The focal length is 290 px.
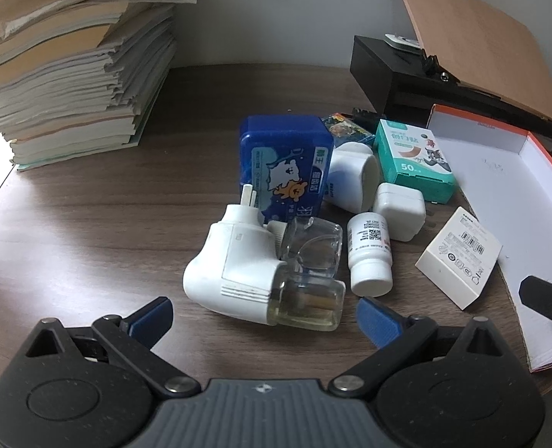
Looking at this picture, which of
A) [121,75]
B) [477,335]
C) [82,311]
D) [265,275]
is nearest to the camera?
[477,335]

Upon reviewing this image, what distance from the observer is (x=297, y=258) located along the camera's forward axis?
18.6 centimetres

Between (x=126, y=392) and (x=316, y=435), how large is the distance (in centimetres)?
4.3

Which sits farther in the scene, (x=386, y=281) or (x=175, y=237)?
(x=175, y=237)

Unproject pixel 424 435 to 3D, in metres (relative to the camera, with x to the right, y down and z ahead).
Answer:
(0.029, 0.040, 0.038)

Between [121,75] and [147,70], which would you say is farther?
[147,70]

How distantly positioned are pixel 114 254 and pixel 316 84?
389 mm

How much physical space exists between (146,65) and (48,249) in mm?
257

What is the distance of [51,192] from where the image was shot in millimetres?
258

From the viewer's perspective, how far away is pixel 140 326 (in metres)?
0.098

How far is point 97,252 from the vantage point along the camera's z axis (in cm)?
21.2

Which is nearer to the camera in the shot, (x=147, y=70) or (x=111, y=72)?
(x=111, y=72)

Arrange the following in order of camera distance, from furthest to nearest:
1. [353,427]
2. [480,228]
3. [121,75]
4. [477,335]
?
[121,75]
[480,228]
[477,335]
[353,427]

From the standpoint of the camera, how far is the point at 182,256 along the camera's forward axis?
0.702 feet

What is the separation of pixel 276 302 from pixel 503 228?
0.275 m

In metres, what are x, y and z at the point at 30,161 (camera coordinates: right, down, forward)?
(-0.343, -0.093, 0.284)

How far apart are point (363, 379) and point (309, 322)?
98 millimetres

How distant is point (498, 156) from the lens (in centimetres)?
33.5

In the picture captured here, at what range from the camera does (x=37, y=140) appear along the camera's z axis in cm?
26.2

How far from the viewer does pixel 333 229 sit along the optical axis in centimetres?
20.1

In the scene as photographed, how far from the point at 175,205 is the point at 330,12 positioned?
17.86 inches

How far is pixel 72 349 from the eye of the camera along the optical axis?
2.52 inches

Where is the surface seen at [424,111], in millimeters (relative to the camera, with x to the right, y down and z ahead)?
(244, -186, 397)
